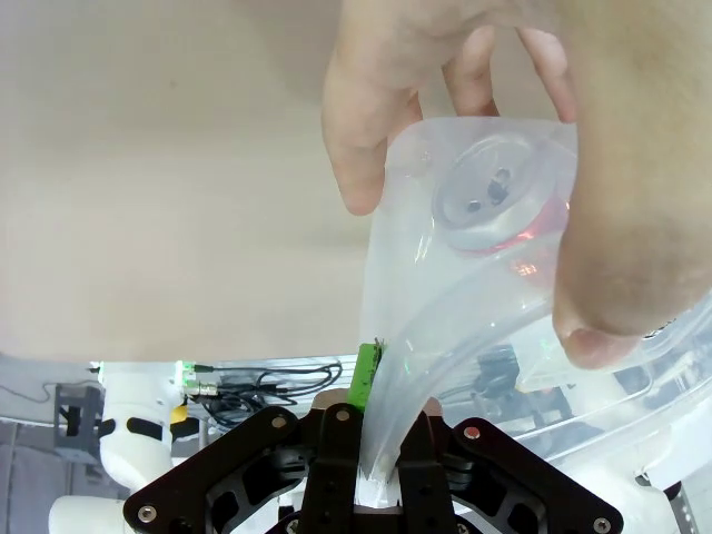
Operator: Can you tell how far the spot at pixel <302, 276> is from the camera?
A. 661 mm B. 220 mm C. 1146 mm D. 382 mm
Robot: D. 382 mm
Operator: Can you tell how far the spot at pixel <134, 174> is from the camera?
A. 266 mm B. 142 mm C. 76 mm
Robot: A. 266 mm
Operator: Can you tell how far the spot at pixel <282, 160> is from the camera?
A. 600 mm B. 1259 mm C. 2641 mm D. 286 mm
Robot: D. 286 mm
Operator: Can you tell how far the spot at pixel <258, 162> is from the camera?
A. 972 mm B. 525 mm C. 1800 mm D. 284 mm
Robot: D. 284 mm
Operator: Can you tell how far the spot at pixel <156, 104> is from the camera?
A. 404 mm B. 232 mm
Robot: B. 232 mm
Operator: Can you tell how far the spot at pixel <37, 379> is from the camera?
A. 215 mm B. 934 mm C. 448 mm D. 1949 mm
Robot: D. 1949 mm
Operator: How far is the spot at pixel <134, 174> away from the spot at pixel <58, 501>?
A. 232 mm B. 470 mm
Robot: B. 470 mm
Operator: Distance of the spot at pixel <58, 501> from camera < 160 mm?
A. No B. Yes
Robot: A. No
